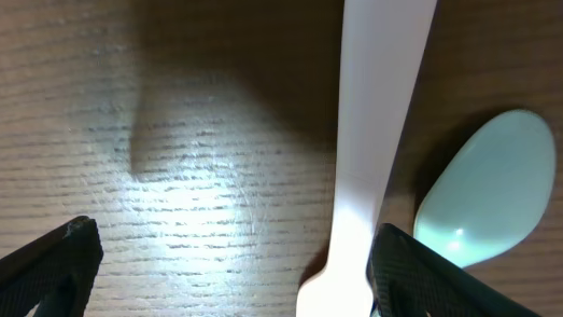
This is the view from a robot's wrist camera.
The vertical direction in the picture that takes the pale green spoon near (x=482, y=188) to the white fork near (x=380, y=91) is up.
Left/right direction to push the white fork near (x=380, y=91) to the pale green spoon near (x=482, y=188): right.
